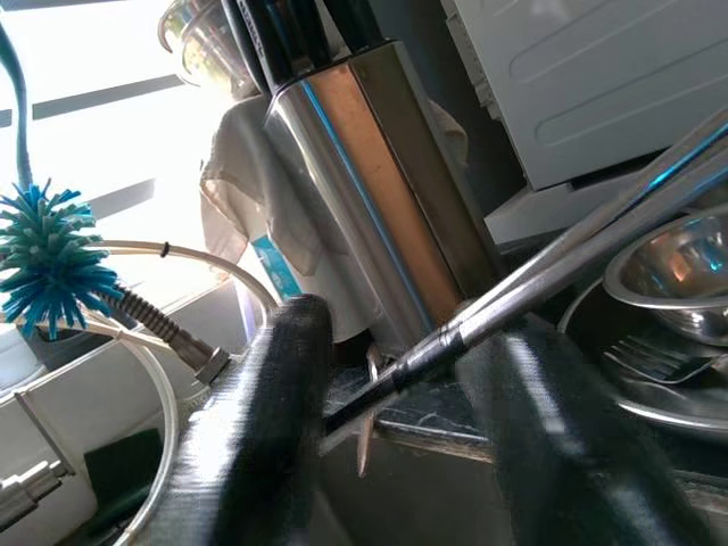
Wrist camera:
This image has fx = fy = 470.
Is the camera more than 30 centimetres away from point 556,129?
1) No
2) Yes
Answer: 2
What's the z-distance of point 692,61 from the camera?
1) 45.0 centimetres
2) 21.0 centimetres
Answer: 1
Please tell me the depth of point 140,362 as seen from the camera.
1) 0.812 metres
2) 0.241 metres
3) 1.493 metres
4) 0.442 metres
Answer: 4
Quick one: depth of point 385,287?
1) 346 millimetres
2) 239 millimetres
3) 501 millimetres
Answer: 1
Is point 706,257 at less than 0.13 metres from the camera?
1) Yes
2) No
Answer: 2
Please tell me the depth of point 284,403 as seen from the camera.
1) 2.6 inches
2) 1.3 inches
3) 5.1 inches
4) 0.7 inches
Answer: 1
